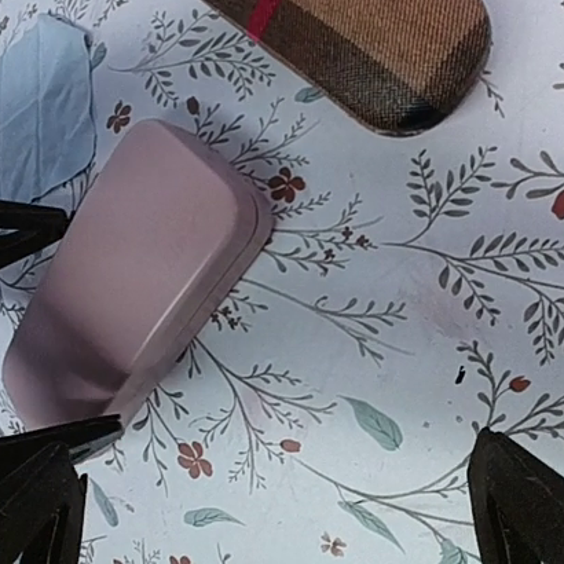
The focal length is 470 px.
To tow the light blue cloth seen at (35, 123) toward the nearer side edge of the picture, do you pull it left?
yes
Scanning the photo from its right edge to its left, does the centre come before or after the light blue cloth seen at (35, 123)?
before
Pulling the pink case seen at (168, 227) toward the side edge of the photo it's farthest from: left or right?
right
